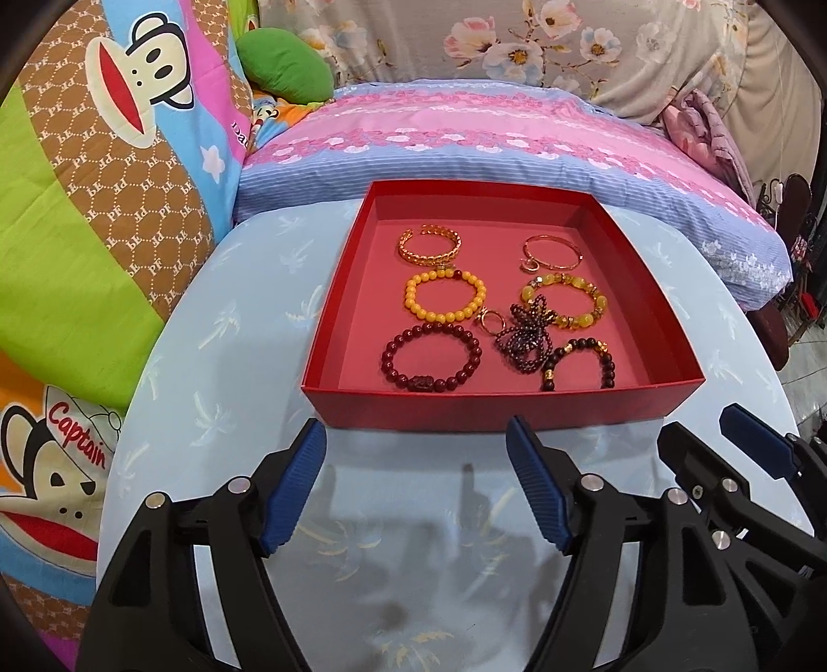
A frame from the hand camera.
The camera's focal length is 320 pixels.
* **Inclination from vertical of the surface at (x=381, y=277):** 89°
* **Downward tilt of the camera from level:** 51°
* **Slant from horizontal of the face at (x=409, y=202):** 85°
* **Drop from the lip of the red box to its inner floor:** 4.9 centimetres
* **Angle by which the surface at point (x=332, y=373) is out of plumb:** 4°
